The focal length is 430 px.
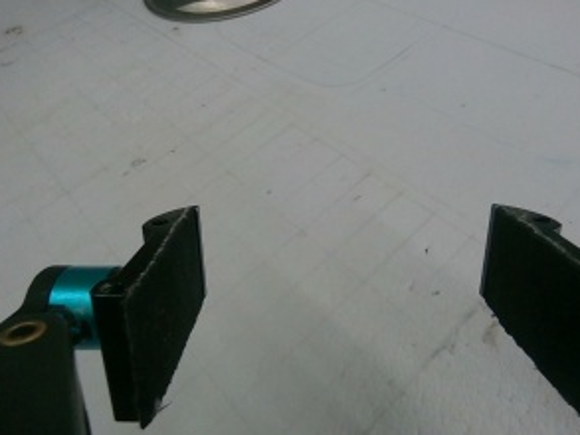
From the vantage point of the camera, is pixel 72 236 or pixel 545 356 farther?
pixel 72 236

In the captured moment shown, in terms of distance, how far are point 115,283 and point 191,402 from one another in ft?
0.35

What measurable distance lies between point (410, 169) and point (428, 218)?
3.2 centimetres

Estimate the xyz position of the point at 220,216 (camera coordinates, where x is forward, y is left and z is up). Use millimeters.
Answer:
(215, 34, 1)

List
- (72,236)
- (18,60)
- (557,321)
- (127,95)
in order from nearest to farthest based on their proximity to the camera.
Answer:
(557,321), (72,236), (127,95), (18,60)

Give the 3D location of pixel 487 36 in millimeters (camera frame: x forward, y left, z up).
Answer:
(273, -128, 117)

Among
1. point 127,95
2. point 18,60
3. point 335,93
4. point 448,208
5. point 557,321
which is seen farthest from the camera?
point 18,60

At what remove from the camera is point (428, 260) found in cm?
18.3

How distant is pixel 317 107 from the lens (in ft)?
0.84

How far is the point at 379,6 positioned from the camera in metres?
0.32

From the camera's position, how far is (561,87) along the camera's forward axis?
23.5 centimetres

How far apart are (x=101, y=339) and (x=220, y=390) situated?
4.12 inches

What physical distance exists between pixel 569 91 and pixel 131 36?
0.31m

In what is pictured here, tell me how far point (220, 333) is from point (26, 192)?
0.15 meters

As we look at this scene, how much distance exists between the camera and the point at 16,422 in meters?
0.05

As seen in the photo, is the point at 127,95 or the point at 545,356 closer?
the point at 545,356

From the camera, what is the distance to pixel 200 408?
0.525 feet

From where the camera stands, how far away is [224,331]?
0.581ft

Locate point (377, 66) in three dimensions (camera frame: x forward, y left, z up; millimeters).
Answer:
(271, -55, 96)

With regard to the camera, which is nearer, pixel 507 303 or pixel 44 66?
pixel 507 303

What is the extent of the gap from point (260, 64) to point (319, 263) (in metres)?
0.16

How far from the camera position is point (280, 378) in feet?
0.53

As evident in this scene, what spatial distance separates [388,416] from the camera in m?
0.15
